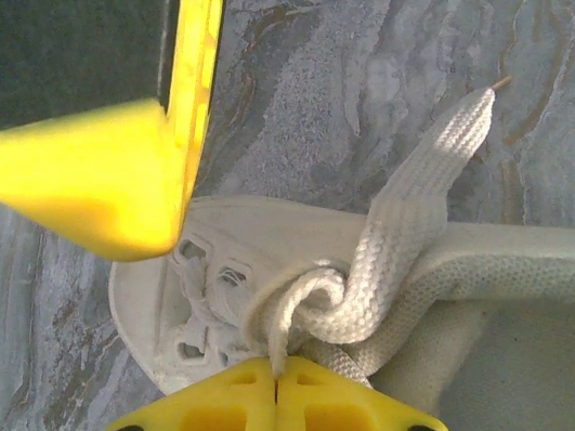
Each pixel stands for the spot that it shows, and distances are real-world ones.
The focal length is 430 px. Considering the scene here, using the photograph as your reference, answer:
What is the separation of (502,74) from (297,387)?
14.6 cm

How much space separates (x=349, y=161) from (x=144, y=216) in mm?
132

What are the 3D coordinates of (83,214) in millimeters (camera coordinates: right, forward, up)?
(-35, 72, 0)

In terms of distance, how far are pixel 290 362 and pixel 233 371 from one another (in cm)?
1.2

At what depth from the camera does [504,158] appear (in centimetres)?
15.7

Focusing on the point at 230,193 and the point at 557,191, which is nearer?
the point at 557,191

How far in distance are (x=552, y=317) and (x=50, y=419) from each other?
309mm

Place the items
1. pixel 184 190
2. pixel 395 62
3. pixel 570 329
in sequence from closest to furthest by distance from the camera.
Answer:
pixel 184 190
pixel 570 329
pixel 395 62

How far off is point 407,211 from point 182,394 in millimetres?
62

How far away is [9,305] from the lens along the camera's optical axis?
13.66 inches

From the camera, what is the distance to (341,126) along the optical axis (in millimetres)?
199

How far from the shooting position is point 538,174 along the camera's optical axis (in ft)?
0.49

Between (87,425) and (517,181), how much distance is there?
27.4cm

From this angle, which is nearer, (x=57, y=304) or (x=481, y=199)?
(x=481, y=199)

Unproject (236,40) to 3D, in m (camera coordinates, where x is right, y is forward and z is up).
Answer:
(-0.030, 0.252, 0.104)

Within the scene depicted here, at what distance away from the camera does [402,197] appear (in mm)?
105

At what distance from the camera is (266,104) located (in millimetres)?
228

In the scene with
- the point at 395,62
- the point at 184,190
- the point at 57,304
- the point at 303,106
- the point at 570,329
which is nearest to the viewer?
the point at 184,190

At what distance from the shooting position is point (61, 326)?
11.70 inches

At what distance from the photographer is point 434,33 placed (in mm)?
183

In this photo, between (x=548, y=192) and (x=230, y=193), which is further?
(x=230, y=193)

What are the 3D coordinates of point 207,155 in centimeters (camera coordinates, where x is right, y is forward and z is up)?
(-4.7, 24.6, 3.5)

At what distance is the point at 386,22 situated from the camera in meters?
0.20
